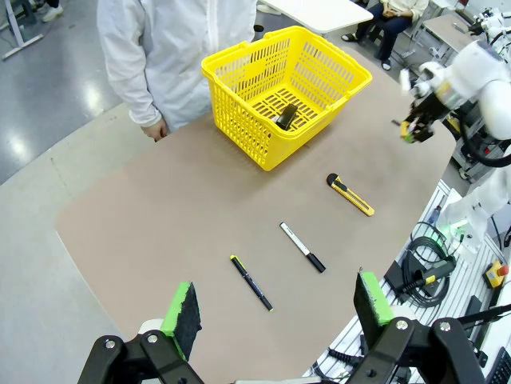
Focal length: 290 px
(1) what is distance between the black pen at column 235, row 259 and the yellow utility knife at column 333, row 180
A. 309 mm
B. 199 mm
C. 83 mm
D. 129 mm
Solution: A
